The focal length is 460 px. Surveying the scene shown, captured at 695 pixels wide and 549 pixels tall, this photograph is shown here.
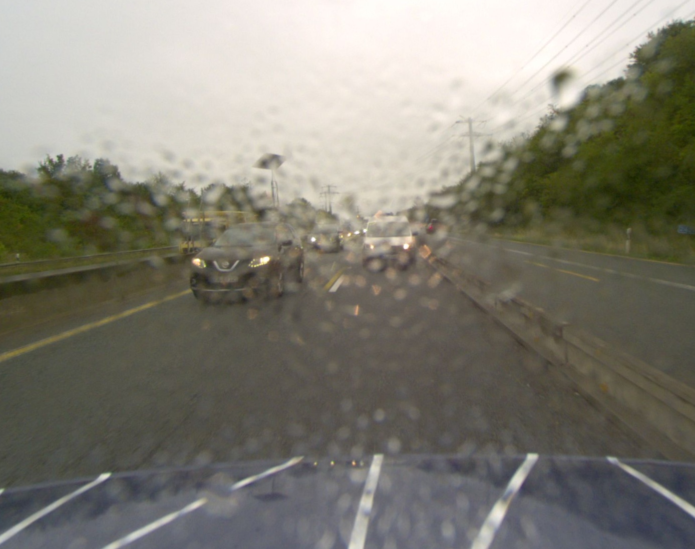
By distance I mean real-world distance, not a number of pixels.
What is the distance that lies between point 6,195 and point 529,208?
46.8 m

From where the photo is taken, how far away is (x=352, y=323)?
7.86m

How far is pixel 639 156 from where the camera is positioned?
20951 mm

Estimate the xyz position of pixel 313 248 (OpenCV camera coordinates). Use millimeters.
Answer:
(-1741, -1498, 25154)

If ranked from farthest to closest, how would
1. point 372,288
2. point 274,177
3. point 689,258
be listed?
point 274,177, point 689,258, point 372,288

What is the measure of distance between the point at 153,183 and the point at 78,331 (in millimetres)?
62881

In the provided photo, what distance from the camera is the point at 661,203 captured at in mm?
19482

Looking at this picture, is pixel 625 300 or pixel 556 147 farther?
pixel 556 147

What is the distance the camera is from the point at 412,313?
8533mm

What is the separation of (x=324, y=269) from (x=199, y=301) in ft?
24.6

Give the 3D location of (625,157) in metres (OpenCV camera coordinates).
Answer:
(13.97, -5.87, 21.41)

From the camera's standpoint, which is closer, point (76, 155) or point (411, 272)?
point (411, 272)

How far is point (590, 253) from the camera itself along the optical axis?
1894cm

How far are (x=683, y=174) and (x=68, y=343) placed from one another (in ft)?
78.1

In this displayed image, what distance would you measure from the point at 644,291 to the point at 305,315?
727 cm

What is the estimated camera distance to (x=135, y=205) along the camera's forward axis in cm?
6036

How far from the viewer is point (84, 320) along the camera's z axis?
9301 millimetres

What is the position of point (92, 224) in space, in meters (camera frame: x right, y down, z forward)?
(-25.55, -5.31, 47.94)

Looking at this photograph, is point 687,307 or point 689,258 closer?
point 687,307

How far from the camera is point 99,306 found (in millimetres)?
10026

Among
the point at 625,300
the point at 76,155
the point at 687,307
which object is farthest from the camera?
the point at 76,155

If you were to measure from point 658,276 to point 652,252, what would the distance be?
5819 millimetres

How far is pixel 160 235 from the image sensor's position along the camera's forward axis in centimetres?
5984
